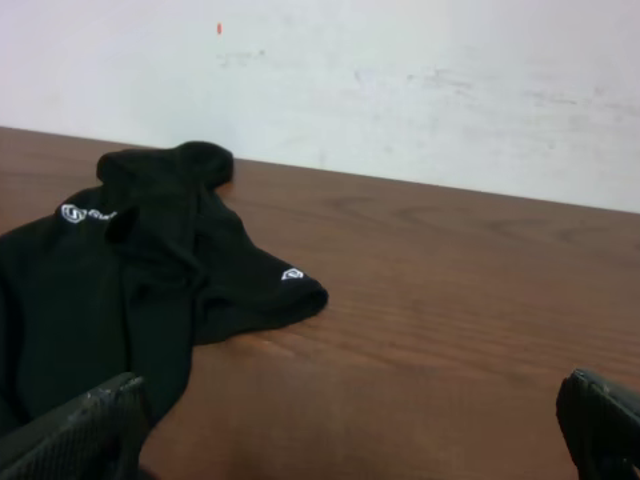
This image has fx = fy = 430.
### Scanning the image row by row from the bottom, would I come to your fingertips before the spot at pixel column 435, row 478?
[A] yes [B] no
B

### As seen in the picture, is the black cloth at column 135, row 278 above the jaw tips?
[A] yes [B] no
A

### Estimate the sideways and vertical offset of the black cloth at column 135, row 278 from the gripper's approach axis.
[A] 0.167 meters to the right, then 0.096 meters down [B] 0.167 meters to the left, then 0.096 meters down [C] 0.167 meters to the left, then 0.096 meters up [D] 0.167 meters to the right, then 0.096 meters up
B

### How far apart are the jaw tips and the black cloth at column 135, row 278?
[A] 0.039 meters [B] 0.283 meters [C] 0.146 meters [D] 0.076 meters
B

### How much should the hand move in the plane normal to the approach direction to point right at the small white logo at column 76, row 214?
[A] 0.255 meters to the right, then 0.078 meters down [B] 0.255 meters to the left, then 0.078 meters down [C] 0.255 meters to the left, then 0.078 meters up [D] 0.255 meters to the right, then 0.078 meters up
B

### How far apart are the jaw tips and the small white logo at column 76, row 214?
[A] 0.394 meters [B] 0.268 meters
A

